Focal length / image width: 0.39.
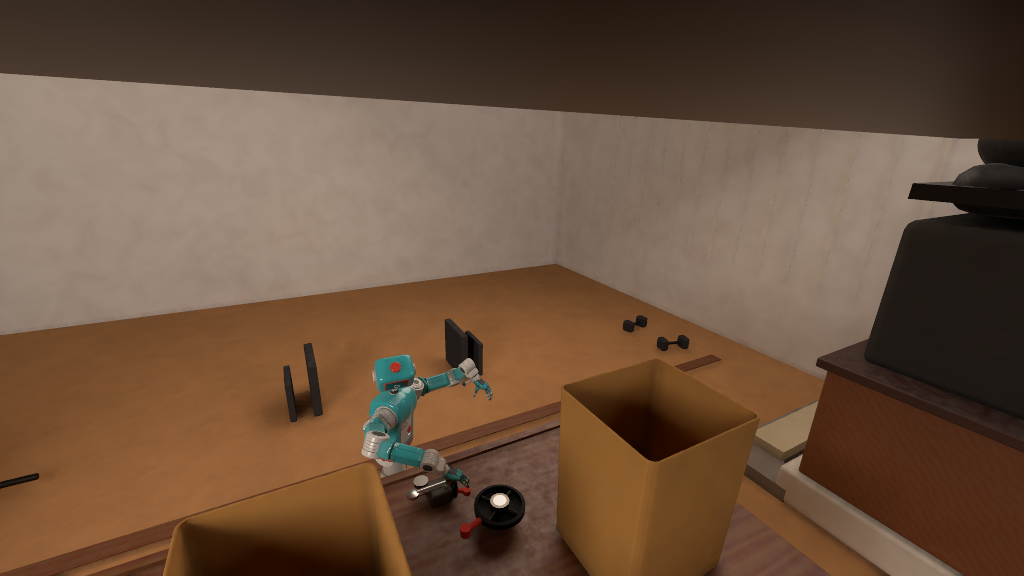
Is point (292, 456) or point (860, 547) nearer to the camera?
point (860, 547)

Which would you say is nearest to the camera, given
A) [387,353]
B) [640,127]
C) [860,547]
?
[860,547]

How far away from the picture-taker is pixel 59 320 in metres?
5.132

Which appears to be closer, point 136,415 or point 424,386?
point 424,386

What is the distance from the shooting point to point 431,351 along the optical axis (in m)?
4.786

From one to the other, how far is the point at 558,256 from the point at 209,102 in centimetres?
583.5

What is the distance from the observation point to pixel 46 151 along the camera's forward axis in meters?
4.666

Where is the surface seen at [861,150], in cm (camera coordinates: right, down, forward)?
(316.4, -124.5, 384.5)

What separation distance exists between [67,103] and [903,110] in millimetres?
6969

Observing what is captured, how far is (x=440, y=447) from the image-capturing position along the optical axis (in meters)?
3.255

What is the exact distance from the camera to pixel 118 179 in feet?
16.445

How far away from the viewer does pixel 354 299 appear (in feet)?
20.646

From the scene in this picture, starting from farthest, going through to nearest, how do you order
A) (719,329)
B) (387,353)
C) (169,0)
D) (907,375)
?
(719,329) > (387,353) > (907,375) > (169,0)

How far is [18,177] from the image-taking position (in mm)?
4623

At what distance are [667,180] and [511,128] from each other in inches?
110.83

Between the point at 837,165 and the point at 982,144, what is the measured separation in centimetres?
203.2

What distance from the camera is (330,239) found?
6.321 m

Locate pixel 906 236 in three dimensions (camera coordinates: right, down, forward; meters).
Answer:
(2.078, -0.271, 2.238)

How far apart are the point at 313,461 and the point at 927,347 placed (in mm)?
3853

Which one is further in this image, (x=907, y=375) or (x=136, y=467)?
(x=136, y=467)

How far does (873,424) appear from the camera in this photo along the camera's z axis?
236.1 centimetres

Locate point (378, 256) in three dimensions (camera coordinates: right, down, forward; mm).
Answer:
(-2116, -499, 6734)

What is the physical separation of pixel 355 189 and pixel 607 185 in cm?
390.2
